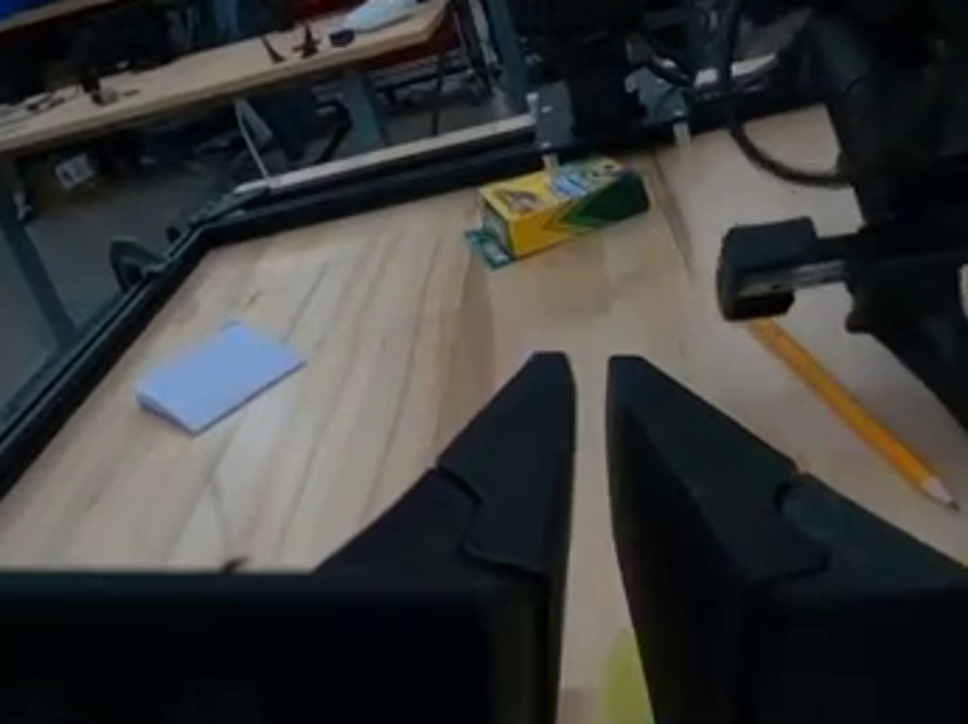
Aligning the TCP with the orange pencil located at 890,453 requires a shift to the right.
